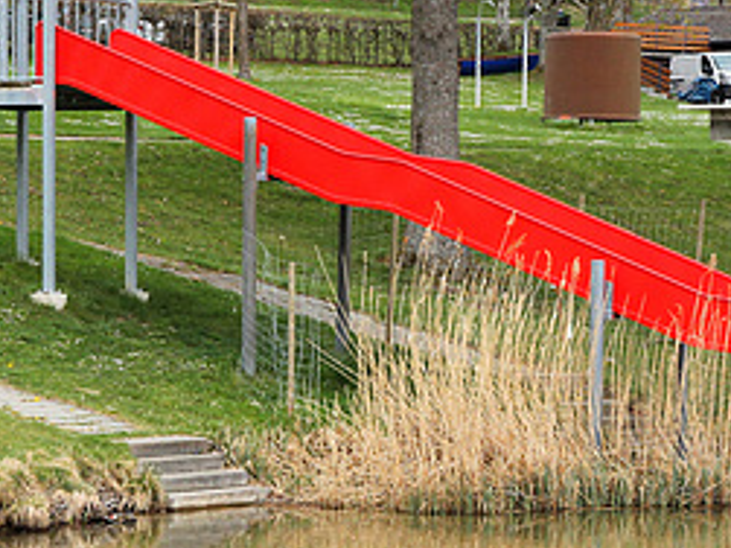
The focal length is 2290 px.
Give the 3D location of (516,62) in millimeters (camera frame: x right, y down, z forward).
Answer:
(4938, -6873, 75084)

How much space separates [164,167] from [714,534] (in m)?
17.6

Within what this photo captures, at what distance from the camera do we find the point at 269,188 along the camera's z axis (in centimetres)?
3453

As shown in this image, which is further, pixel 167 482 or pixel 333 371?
pixel 333 371

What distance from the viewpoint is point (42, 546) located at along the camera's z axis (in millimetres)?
17015

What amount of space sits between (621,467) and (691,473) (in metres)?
0.63

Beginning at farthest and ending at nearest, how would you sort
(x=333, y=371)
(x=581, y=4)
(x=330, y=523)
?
(x=581, y=4) > (x=333, y=371) > (x=330, y=523)

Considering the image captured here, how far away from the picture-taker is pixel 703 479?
63.0 ft

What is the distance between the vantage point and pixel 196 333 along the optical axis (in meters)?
24.3

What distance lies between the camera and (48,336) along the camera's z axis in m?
23.2

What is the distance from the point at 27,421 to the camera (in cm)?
1930

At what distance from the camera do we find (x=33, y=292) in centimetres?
2457

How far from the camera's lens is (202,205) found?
106 feet

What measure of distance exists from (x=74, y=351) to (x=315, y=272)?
6.41 meters

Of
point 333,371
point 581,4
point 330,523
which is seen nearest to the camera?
point 330,523

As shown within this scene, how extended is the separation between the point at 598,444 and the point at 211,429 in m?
3.50

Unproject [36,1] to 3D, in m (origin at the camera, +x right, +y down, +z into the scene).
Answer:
(-3.53, -2.92, 24.73)

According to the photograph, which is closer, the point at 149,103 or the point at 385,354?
the point at 385,354

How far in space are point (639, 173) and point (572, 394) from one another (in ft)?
58.2

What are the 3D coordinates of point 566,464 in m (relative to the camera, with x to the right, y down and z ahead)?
(1.65, 1.57, 18.76)

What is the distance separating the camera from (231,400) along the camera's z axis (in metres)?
21.5

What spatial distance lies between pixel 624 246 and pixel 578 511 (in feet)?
11.8
